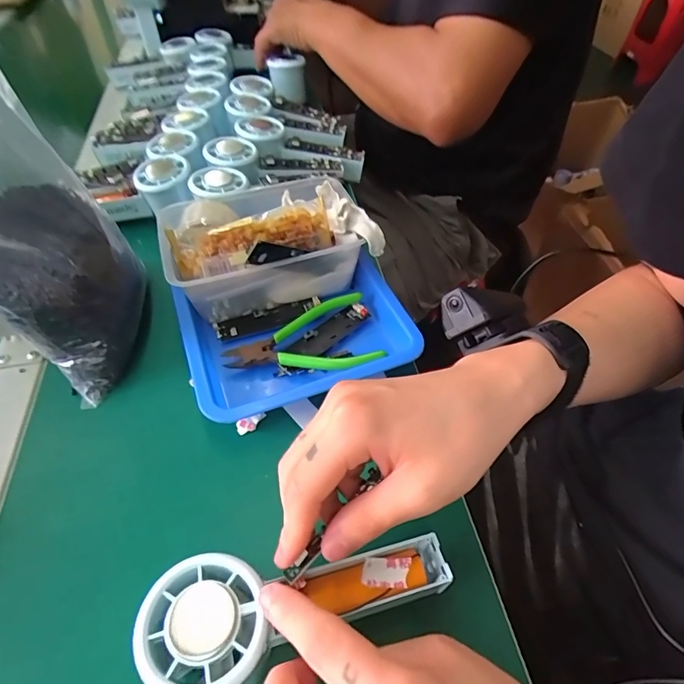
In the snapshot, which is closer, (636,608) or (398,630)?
(398,630)

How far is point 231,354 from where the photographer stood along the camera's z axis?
358mm

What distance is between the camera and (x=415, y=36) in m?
0.50

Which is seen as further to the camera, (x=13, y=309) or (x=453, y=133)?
(x=453, y=133)

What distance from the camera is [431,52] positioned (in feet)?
1.59

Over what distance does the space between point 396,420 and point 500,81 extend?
17.54 inches

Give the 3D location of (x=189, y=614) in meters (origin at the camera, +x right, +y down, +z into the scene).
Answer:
(-0.067, 0.119, 0.196)

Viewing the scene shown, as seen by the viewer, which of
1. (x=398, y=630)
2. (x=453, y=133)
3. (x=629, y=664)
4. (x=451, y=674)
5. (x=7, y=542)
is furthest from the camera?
(x=453, y=133)

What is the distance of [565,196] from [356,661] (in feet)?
3.81

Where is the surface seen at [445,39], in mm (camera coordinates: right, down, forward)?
(107, -314, 465)

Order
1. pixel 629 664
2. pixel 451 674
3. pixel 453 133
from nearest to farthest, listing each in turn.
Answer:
pixel 451 674 → pixel 629 664 → pixel 453 133

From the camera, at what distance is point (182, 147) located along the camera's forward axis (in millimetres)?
468

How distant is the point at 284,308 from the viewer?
0.39 m

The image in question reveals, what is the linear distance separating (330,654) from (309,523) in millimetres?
52

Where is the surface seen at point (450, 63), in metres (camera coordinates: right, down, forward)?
(0.111, -0.287, 0.460)

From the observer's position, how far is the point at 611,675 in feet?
0.91

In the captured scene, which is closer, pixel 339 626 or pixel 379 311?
pixel 339 626

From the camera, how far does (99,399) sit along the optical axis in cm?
34.3

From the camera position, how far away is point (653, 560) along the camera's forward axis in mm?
269

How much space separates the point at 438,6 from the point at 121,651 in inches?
26.37

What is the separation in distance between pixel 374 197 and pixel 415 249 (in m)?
0.11

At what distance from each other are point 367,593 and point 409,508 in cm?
6.0

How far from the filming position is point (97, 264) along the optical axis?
12.73 inches
